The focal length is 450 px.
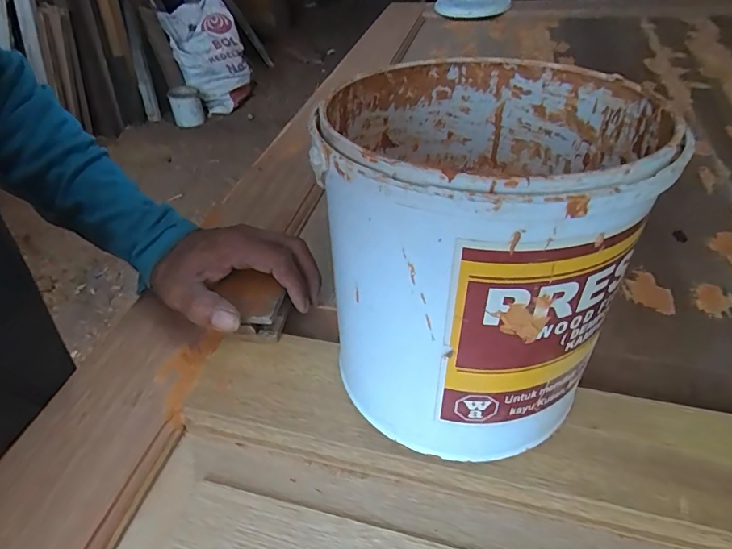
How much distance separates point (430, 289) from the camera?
20.8 cm

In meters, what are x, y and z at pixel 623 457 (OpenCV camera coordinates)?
(0.165, 0.117, 0.290)

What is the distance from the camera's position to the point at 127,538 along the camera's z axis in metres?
0.283

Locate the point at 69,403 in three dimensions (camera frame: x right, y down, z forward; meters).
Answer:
(-0.222, 0.097, 0.343)

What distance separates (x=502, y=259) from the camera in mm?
187

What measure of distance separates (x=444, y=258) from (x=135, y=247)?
11.83 inches

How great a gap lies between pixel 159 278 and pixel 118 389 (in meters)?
0.092

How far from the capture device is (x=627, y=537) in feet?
0.883

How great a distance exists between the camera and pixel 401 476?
29.9 centimetres

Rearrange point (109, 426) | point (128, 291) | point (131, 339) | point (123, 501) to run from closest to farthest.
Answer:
point (123, 501) < point (109, 426) < point (131, 339) < point (128, 291)

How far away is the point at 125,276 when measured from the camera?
5.959 feet

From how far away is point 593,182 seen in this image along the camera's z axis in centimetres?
16.7

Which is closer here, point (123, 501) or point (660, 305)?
point (123, 501)

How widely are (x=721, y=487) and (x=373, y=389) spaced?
21.9cm

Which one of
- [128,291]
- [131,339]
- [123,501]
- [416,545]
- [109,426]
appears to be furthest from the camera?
[128,291]

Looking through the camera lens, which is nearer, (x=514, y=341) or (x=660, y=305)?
(x=514, y=341)

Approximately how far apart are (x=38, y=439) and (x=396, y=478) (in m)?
0.250

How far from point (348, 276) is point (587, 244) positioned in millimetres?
121

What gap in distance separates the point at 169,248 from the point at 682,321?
441 millimetres

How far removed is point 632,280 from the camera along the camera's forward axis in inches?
16.29

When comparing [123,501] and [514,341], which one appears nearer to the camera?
[514,341]

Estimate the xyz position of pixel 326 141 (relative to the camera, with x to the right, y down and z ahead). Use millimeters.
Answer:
(-18, -62, 208)

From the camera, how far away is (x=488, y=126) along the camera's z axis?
0.323 metres
